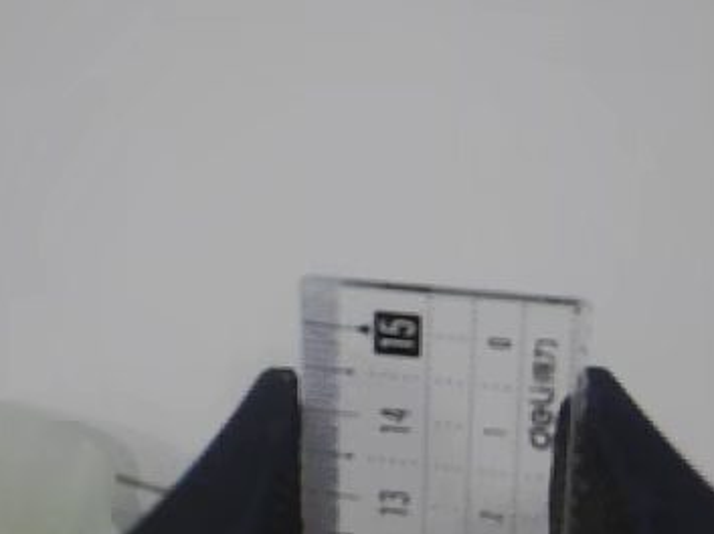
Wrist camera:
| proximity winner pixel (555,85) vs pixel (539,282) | Pixel (539,282) |
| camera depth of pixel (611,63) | 74.2cm |
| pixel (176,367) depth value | 58.3cm |
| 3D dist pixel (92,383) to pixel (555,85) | 38.7cm |
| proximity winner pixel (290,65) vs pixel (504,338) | Pixel (504,338) |
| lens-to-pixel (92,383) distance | 58.0cm |
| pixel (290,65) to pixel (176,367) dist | 28.9cm |
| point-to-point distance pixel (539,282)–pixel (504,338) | 50.9cm |
